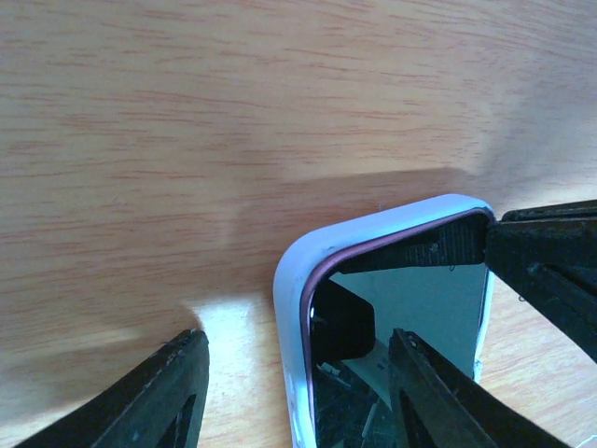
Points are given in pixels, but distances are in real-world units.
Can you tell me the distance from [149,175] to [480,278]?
0.103 meters

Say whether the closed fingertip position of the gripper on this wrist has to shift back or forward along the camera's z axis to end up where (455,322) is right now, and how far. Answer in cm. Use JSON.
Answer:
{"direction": "forward", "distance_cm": 2.7}

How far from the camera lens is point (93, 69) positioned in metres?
0.068

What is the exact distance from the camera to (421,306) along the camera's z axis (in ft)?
0.382

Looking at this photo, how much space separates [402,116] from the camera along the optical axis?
0.100 meters

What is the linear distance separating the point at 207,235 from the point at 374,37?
0.063m

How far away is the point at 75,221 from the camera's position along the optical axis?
0.248 ft

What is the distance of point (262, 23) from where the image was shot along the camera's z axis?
0.256ft

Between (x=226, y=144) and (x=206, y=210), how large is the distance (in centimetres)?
1.6

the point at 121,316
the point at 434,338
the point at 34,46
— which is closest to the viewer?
the point at 34,46

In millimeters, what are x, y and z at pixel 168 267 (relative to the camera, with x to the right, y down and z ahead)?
(-30, 11, 87)

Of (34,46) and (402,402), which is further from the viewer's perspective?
(402,402)

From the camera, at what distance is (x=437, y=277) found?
115 mm

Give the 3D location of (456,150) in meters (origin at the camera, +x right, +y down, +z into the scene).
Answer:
(0.050, -0.022, 0.112)

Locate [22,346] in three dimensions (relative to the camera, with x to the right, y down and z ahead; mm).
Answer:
(-60, 28, 79)

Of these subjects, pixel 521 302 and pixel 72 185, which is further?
pixel 521 302

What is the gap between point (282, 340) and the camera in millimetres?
95

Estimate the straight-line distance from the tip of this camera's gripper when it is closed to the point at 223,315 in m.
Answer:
0.022

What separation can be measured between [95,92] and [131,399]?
0.056 m

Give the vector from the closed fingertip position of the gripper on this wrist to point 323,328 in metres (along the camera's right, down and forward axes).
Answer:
(0.007, -0.004, 0.008)

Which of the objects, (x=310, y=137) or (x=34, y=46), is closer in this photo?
(x=34, y=46)

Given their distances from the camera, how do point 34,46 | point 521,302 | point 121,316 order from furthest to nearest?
point 521,302 → point 121,316 → point 34,46

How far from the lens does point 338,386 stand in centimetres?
10.9

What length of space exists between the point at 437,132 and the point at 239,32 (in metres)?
0.062

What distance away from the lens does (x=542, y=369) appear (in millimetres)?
182

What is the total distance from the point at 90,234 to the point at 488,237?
0.107m

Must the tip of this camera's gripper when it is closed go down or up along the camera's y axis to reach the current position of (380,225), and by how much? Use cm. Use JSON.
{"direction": "up", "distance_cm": 3.3}
